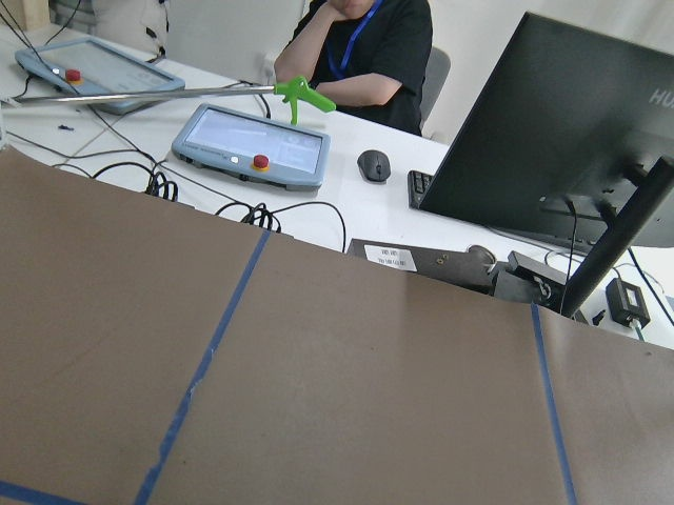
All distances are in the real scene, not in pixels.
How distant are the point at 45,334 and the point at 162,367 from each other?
0.12 m

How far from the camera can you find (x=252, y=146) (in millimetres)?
992

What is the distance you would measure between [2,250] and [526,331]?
65.5 centimetres

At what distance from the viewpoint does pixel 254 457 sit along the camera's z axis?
1.465 ft

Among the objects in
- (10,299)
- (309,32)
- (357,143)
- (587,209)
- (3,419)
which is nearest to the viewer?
(3,419)

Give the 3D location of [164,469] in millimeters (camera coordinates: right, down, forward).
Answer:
(-149, 188, 418)

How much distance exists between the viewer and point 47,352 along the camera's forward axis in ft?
1.54

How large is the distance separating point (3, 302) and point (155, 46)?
1.09m

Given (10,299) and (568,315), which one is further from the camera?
(568,315)

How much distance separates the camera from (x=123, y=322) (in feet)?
1.70

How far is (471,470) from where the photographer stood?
49.2 centimetres

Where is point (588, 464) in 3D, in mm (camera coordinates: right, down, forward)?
(275, 235, 534)

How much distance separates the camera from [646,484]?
1.752 ft

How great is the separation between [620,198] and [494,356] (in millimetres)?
356

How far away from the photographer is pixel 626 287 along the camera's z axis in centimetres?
94.1

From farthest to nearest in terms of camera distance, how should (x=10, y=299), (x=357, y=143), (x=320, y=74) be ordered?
1. (x=320, y=74)
2. (x=357, y=143)
3. (x=10, y=299)

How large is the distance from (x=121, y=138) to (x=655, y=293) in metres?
1.10

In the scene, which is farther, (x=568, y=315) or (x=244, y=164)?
(x=244, y=164)

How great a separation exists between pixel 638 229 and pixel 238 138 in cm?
73.4

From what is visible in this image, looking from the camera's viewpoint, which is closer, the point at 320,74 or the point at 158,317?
the point at 158,317

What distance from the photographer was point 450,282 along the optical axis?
2.489 feet

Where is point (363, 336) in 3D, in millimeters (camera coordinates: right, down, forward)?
(31, 103, 590)

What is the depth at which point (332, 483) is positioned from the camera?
447mm
